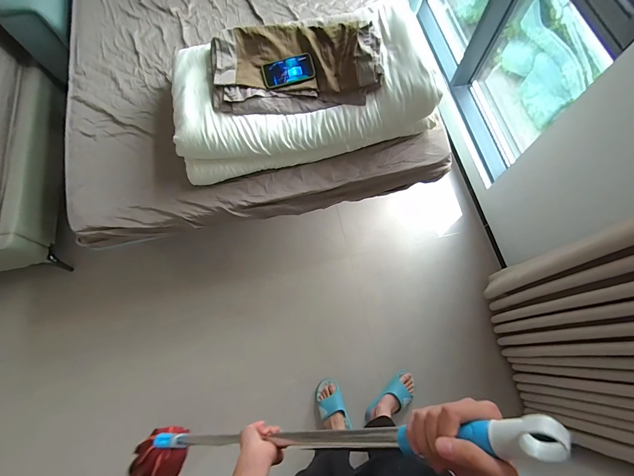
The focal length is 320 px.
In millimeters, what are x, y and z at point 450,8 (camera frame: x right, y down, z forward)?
(788, -1354, 1874)

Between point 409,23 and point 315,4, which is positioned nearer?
point 409,23

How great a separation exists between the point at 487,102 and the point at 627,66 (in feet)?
2.616

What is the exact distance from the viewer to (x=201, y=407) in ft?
4.768

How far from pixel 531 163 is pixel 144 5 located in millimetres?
1808

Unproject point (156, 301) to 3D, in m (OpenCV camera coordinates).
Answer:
(-0.858, 0.340, 1.706)

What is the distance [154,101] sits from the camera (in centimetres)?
122.5

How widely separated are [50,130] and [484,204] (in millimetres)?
2163

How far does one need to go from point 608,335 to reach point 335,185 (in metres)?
1.036

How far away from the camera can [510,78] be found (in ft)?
5.613

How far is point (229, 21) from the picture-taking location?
54.30 inches

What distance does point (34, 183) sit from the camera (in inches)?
56.62

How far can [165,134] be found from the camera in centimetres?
113.3

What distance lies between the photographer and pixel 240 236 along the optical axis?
5.919 feet

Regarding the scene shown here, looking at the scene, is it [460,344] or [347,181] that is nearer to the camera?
[347,181]

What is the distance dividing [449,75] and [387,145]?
2.883ft

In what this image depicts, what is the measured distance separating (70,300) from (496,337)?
82.34 inches

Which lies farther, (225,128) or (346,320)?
(346,320)

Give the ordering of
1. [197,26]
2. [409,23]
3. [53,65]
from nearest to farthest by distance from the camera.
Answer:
1. [409,23]
2. [197,26]
3. [53,65]

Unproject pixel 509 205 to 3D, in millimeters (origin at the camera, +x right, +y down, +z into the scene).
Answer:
(886, -150, 1460)

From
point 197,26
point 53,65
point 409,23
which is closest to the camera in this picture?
point 409,23

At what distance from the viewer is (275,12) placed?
1.358m

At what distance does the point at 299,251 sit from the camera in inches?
68.85
